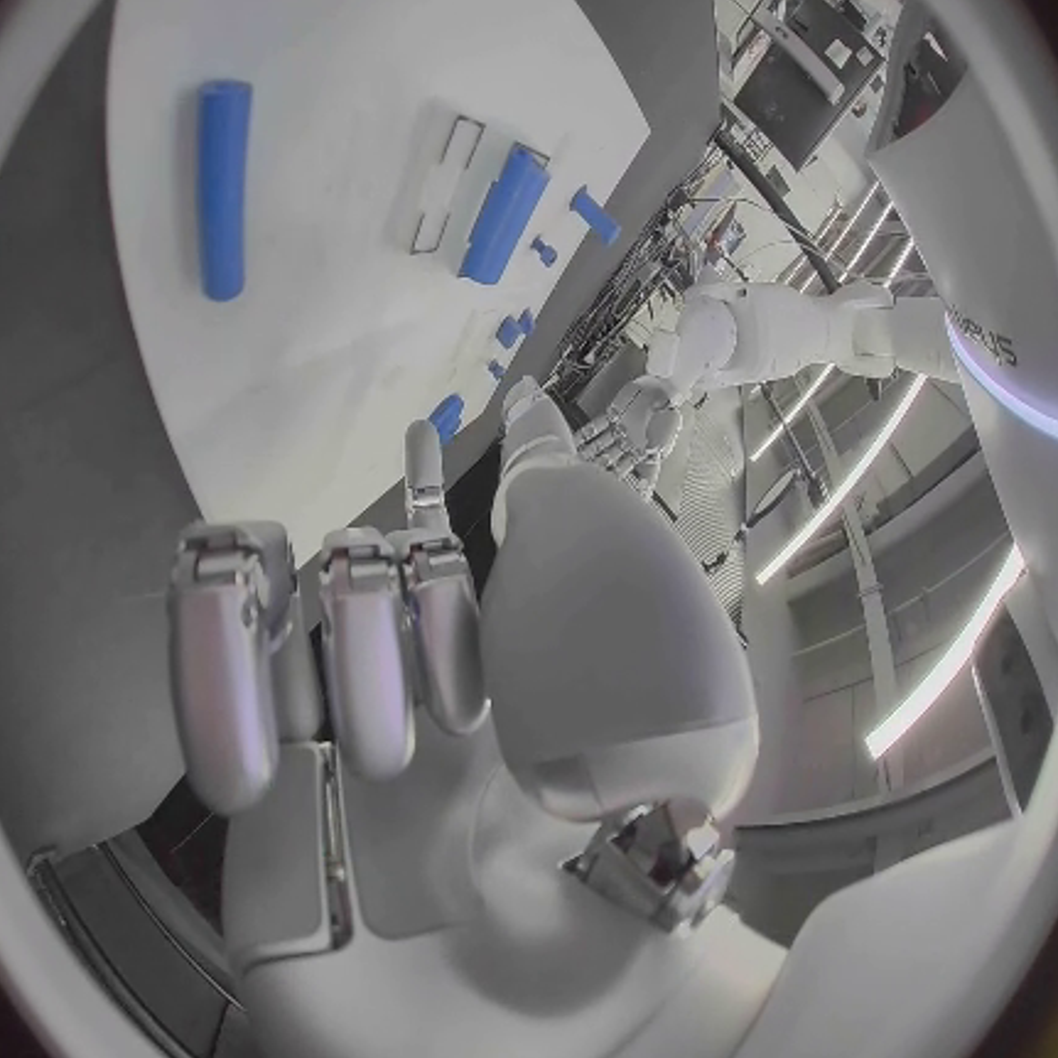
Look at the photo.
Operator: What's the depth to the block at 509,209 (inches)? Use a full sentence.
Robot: In camera coordinates, the block at 509,209 has a depth of 5.7 inches.
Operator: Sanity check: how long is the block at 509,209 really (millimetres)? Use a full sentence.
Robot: The overall length of the block at 509,209 works out to 64 millimetres.
